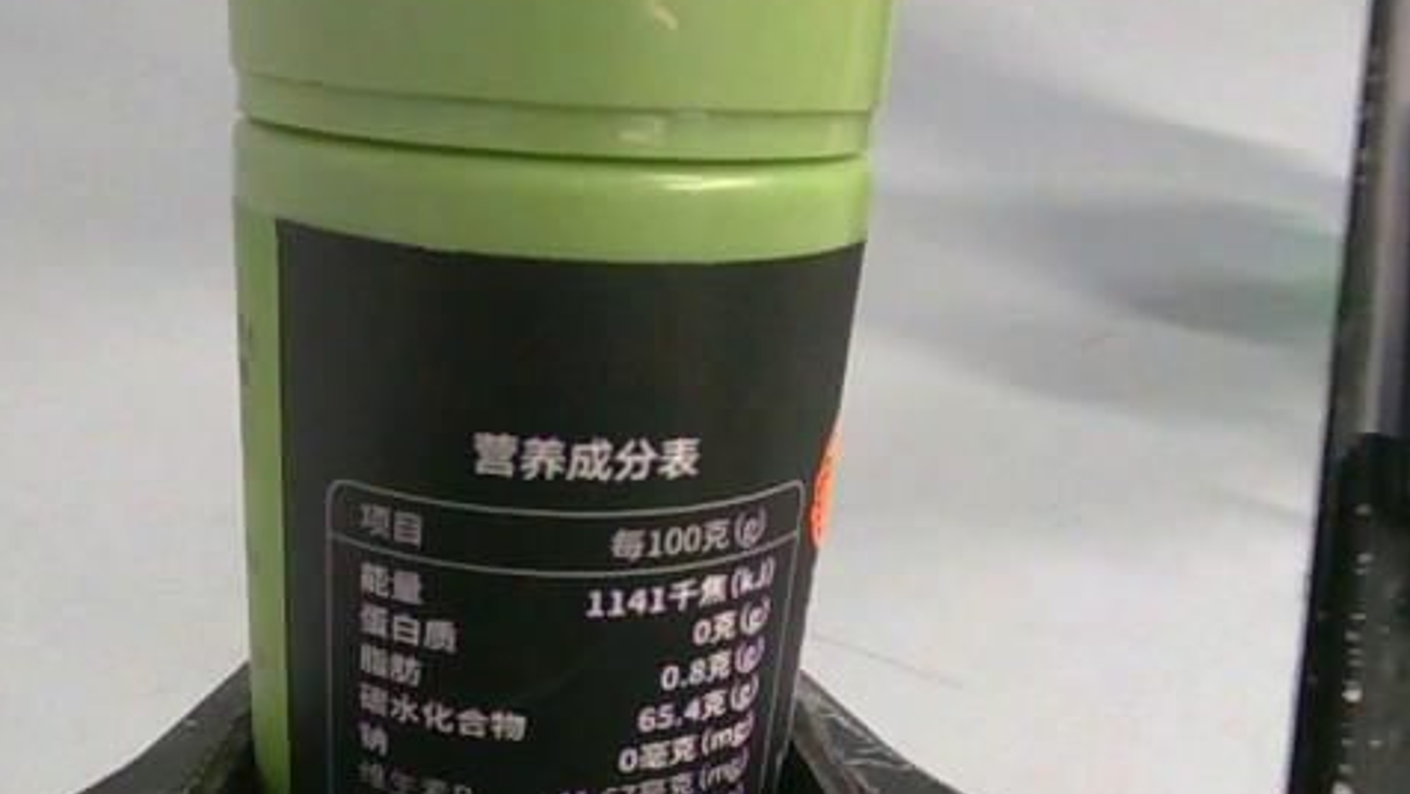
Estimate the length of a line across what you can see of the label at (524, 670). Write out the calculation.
True size ≈ 4.0 cm
Edges: (287, 662), (791, 680)
Size in the image = √((791 - 287)² + (680 - 662)²) = 504 px
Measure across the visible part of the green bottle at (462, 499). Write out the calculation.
True size ≈ 4.5 cm
Edges: (247, 493), (821, 509)
Size in the image = √((821 - 247)² + (509 - 493)²) = 574 px
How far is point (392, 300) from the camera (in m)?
0.084
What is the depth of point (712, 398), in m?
0.087
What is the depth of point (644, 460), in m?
0.087
